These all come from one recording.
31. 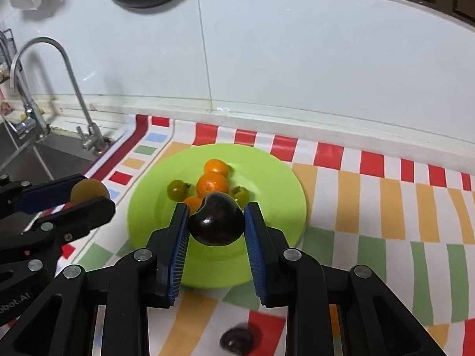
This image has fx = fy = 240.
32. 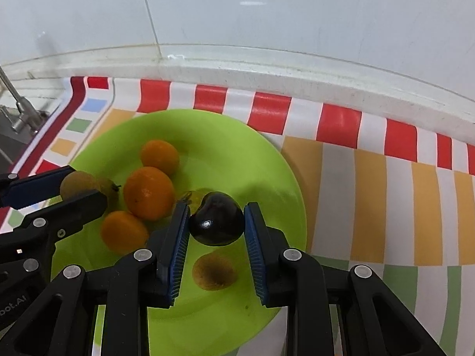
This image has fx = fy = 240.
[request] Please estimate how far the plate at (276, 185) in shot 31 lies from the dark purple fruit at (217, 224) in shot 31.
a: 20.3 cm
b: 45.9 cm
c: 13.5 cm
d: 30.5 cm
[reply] a: 20.3 cm
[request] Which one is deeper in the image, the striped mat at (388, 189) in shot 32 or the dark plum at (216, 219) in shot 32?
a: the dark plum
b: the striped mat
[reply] b: the striped mat
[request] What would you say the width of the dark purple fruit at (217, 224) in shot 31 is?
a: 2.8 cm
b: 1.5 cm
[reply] a: 2.8 cm
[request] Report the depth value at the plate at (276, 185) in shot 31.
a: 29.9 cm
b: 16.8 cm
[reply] a: 29.9 cm
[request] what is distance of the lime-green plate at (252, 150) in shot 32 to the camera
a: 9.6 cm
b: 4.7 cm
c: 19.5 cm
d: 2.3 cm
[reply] c: 19.5 cm
